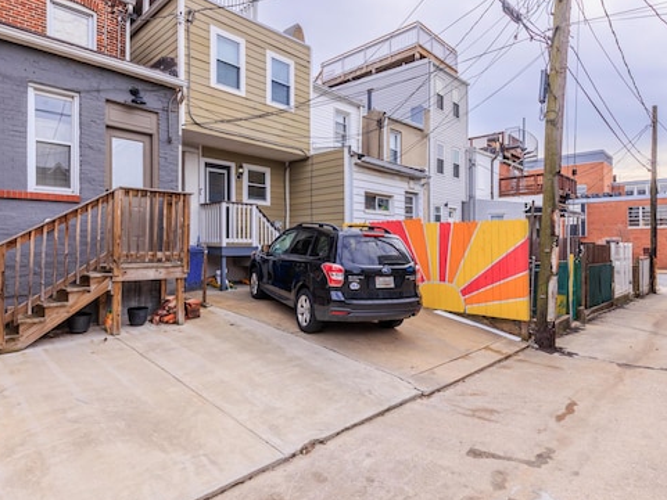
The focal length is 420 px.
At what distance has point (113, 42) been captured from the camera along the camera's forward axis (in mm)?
9303

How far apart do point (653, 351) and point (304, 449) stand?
6875 mm

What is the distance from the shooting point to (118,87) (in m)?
6.87

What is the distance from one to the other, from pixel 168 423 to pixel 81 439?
0.66 metres

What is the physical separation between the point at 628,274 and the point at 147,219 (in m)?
15.6

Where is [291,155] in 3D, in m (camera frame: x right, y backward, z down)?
(-1.18, -11.57, -2.64)

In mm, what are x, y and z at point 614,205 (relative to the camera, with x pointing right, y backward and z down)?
(22347, -34373, -3591)

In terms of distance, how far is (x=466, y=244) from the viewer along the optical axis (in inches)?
328

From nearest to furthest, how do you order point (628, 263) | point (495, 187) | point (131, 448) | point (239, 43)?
point (131, 448) < point (239, 43) < point (628, 263) < point (495, 187)

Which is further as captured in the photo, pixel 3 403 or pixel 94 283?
pixel 94 283

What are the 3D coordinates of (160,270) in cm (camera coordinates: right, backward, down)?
(-264, -626, 31)

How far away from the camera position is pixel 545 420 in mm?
4257

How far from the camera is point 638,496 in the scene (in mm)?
2985

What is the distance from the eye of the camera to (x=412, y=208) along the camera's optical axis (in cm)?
1493

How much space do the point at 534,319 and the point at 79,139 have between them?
8204mm

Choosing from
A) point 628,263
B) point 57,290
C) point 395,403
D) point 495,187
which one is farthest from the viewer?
point 495,187

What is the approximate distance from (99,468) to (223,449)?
2.88 feet

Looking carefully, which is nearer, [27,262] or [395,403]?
[395,403]

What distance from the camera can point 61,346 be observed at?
5.22 m

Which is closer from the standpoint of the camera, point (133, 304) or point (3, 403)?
point (3, 403)

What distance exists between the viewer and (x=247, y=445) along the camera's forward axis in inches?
135

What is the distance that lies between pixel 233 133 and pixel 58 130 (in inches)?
158

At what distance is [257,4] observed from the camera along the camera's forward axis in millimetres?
11130
